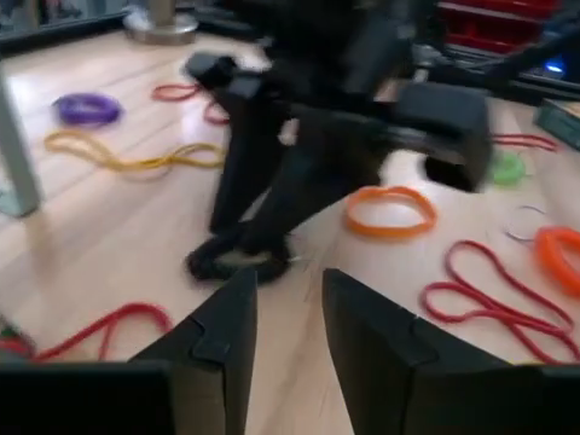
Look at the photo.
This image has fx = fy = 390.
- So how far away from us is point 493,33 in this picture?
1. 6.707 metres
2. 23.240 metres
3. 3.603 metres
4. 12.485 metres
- 3. 3.603 metres
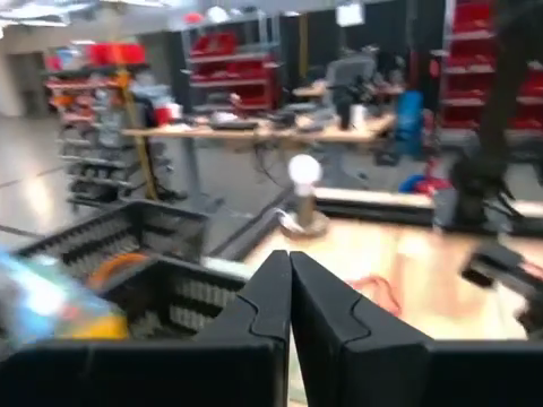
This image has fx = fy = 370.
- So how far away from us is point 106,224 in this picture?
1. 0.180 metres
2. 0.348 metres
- 2. 0.348 metres
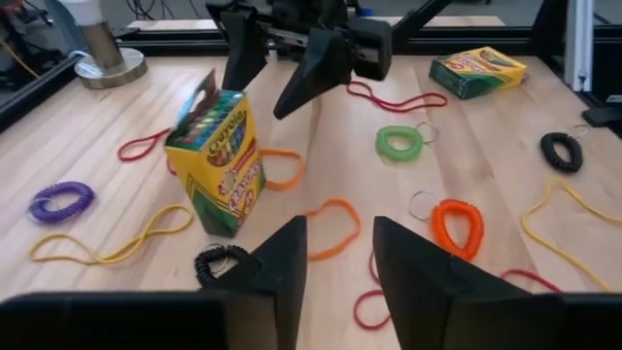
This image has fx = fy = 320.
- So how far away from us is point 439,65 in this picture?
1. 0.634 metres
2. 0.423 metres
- 2. 0.423 metres
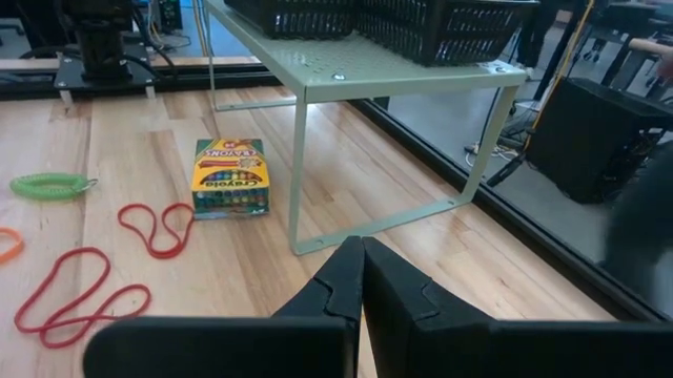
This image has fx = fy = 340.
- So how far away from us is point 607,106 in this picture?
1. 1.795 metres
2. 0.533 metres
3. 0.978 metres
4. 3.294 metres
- 1. 1.795 metres
